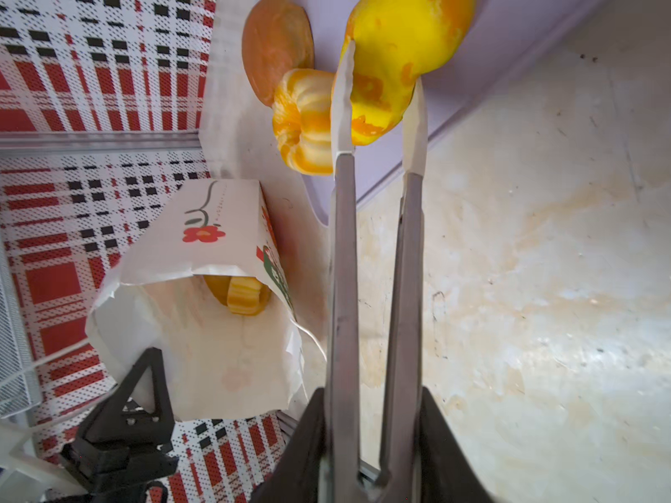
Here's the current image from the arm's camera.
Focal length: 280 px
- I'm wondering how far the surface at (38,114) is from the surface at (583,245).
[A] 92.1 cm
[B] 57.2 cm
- [A] 92.1 cm
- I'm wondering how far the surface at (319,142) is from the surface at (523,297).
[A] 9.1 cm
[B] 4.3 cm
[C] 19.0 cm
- [C] 19.0 cm
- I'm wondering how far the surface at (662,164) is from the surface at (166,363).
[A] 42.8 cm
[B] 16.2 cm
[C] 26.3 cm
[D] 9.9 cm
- [A] 42.8 cm
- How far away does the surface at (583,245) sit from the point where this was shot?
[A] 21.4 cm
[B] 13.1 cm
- [B] 13.1 cm
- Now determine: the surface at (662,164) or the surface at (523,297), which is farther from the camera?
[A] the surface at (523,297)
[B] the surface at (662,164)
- [A] the surface at (523,297)
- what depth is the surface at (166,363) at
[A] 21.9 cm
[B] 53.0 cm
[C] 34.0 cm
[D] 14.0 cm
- [C] 34.0 cm
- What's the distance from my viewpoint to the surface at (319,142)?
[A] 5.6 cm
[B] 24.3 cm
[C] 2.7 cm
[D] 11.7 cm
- [B] 24.3 cm
